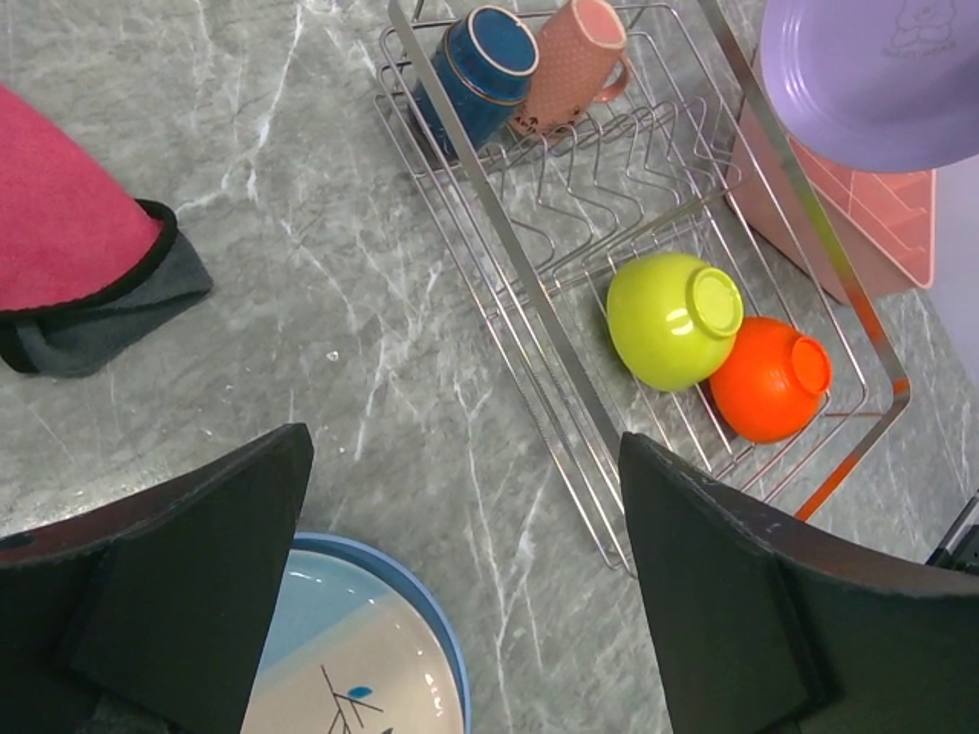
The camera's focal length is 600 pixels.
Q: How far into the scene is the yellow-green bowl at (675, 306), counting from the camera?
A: The yellow-green bowl at (675, 306) sits about 0.43 metres away.
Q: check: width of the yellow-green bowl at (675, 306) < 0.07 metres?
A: no
